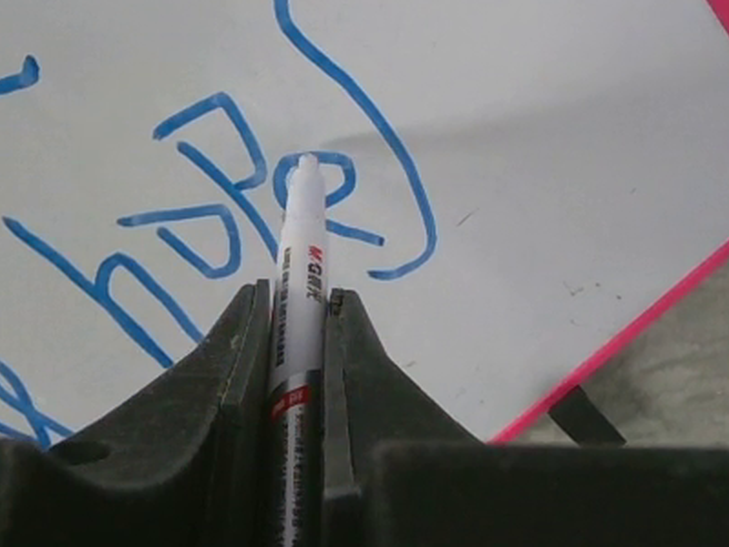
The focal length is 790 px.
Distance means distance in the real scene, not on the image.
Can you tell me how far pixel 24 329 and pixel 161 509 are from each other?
16.9cm

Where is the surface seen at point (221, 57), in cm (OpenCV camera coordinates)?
(-3.2, -4.8, 17.0)

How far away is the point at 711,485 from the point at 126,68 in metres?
0.155

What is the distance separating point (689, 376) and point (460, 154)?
0.458 feet

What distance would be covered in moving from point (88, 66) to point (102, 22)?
0.034ft

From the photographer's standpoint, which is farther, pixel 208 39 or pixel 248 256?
pixel 248 256

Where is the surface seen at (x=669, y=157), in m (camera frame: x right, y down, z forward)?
(0.086, -0.033, 0.226)

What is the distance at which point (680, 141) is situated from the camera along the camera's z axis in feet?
0.731

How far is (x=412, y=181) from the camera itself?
0.205 metres

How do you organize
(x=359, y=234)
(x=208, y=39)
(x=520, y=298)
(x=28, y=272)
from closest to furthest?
1. (x=208, y=39)
2. (x=28, y=272)
3. (x=359, y=234)
4. (x=520, y=298)

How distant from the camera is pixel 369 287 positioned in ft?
0.735

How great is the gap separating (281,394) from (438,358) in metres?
0.162

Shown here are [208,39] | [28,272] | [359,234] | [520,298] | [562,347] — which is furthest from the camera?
[562,347]

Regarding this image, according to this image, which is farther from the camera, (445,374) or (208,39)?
(445,374)

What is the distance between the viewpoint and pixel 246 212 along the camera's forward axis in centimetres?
19.6

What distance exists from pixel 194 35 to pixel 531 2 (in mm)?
79

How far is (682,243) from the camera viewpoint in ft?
0.820

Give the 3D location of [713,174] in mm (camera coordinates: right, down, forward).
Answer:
(102, -30, 235)

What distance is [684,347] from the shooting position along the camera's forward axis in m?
0.287

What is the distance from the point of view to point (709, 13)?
199 mm

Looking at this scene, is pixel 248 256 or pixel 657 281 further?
pixel 657 281

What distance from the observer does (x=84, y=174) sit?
0.177 metres

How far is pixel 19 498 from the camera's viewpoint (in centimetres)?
3.3
